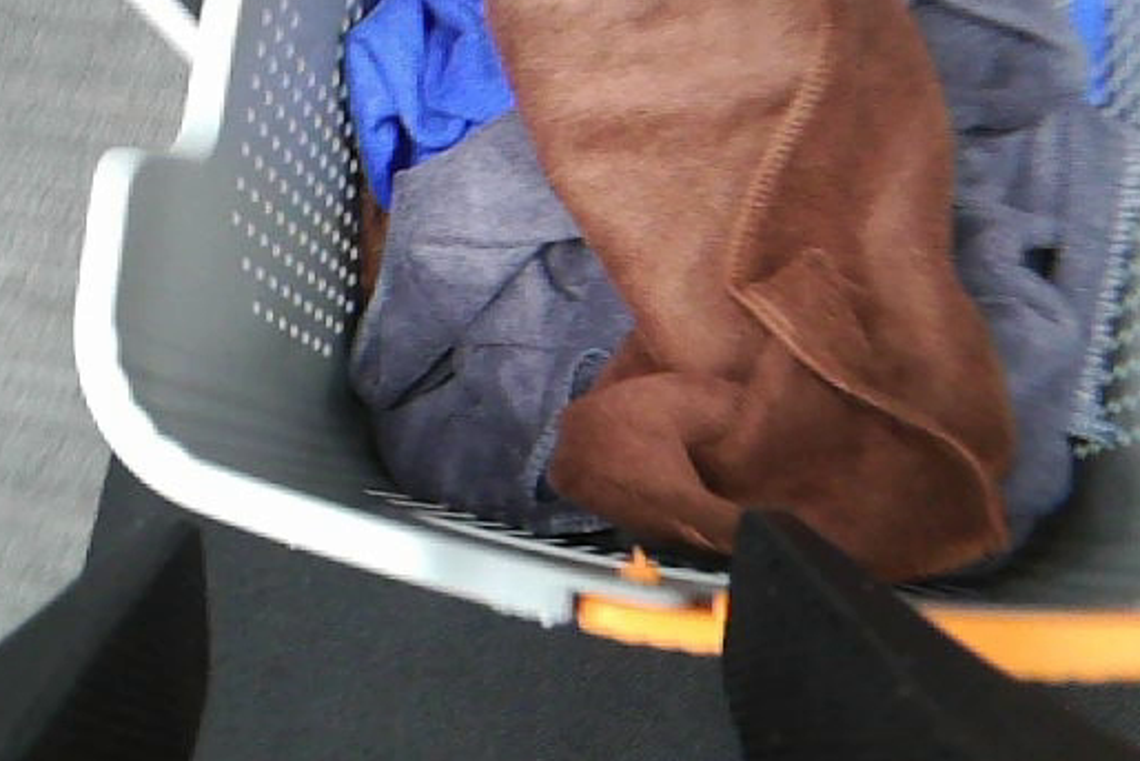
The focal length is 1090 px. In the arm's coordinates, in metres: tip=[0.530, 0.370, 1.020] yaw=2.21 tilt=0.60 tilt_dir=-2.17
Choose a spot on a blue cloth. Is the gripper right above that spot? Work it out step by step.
Blue cloth: at (424, 65)
Going straight down, the gripper lands at: (556, 565)
Gap right in the image ≈ -0.059 m
Gap up in the image ≈ 0.164 m
Image right, in the arm's axes = (cos(yaw), sin(yaw)) = (cos(2.21), sin(2.21)) = (-0.597, 0.803)
Image up, in the arm's axes = (-sin(yaw), cos(yaw)) = (-0.803, -0.597)
Move = gap right × image right + gap up × image up = -0.059 × (-0.597, 0.803) + 0.164 × (-0.803, -0.597) = (-0.096, -0.145) m
New position = tip + move = (0.530, 0.370) + (-0.096, -0.145) = (0.434, 0.225) m
Length of the move = √((-0.096)² + (-0.145)²) = 0.174 m
Lined up (within 0.02 m)? 0.174 ≥ 0.02, so no
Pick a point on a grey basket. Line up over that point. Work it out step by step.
Grey basket: at (216, 309)
Going straight down, the gripper lands at: (556, 565)
Gap right in the image ≈ -0.097 m
Gap up in the image ≈ 0.064 m
Image right, in the arm's axes = (cos(yaw), sin(yaw)) = (cos(2.21), sin(2.21)) = (-0.597, 0.803)
Image up, in the arm's axes = (-sin(yaw), cos(yaw)) = (-0.803, -0.597)
Move = gap right × image right + gap up × image up = -0.097 × (-0.597, 0.803) + 0.064 × (-0.803, -0.597) = (0.007, -0.116) m
New position = tip + move = (0.530, 0.370) + (0.007, -0.116) = (0.537, 0.254) m
Length of the move = √(0.007² + (-0.116)²) = 0.116 m
Lined up already (within 0.02 m)? 0.116 ≥ 0.02, so no
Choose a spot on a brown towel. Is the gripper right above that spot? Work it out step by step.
Brown towel: at (739, 127)
Going straight down, the gripper lands at: (556, 565)
Gap right in the image ≈ 0.043 m
Gap up in the image ≈ 0.122 m
Image right, in the arm's axes = (cos(yaw), sin(yaw)) = (cos(2.21), sin(2.21)) = (-0.597, 0.803)
Image up, in the arm's axes = (-sin(yaw), cos(yaw)) = (-0.803, -0.597)
Move = gap right × image right + gap up × image up = 0.043 × (-0.597, 0.803) + 0.122 × (-0.803, -0.597) = (-0.124, -0.038) m
New position = tip + move = (0.530, 0.370) + (-0.124, -0.038) = (0.406, 0.332) m
Length of the move = √((-0.124)² + (-0.038)²) = 0.130 m
Lined up (within 0.02 m)? 0.130 ≥ 0.02, so no
